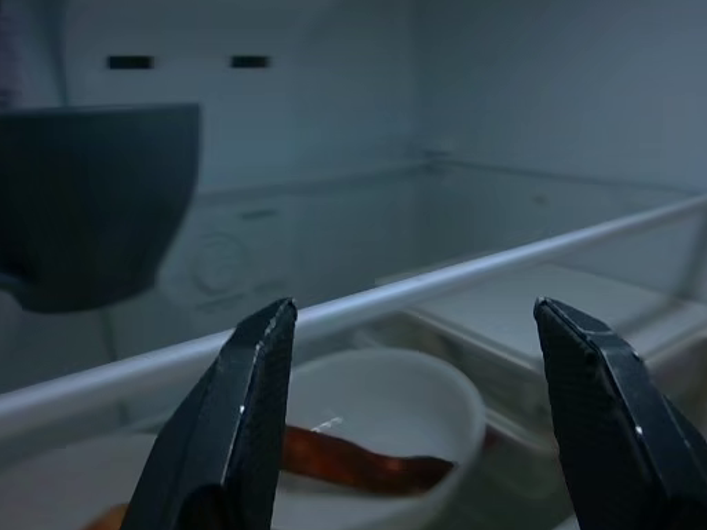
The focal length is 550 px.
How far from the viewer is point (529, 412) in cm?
33.2

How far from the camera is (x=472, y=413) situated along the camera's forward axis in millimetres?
350

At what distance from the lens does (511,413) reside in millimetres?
345

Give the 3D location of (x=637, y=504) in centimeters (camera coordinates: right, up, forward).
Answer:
(3.6, -3.0, 6.9)

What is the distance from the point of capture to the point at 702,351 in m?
0.36

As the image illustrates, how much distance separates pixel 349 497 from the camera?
32.8cm

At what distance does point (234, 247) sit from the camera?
1.679ft

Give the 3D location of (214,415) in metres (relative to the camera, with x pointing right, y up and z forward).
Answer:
(-0.018, -0.020, 0.075)

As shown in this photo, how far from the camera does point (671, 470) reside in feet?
0.22

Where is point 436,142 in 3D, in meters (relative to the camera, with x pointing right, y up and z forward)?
(0.088, 0.130, 0.578)

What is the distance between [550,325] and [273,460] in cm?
5.3

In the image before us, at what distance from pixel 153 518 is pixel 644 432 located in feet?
0.20

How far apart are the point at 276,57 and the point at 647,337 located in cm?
37.6

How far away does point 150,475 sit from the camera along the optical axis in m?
0.07

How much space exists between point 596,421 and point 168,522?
0.195 ft

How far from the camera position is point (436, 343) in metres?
0.40

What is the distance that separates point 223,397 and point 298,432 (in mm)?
305
